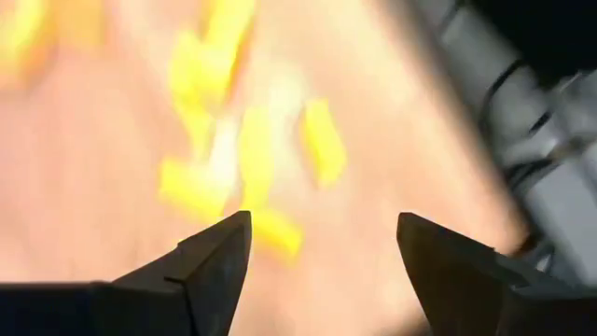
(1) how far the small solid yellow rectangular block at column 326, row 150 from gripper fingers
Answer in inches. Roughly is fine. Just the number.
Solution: 10
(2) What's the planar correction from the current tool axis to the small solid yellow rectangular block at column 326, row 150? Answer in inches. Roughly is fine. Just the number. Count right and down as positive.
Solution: 1, 2
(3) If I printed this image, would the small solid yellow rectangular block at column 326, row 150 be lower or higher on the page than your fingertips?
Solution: higher
